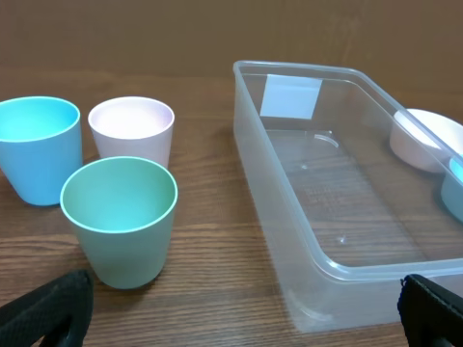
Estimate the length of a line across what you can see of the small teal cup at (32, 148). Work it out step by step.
Real size ≈ 7.6 cm
Edges: (1, 168), (80, 119)
Size in pixels = sqrt((80 - 1)^2 + (168 - 119)^2) = 93 px
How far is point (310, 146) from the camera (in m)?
0.455
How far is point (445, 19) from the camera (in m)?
0.614
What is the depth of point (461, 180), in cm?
28.5
